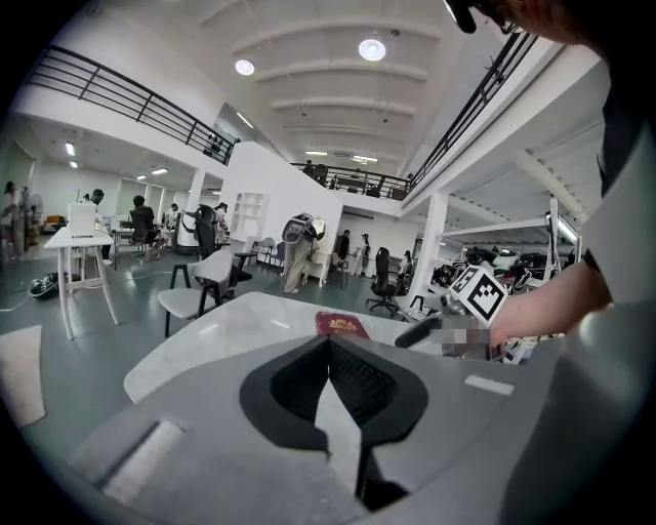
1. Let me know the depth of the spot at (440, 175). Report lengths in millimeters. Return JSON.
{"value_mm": 2193}
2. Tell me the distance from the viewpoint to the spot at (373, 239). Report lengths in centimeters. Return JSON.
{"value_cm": 554.1}
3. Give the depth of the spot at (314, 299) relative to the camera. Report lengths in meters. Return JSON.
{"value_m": 2.794}
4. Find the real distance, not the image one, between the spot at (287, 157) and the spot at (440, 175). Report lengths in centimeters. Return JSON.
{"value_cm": 771.3}
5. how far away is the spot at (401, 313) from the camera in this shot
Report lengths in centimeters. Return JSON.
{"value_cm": 271.7}
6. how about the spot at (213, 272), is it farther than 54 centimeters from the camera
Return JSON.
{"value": true}
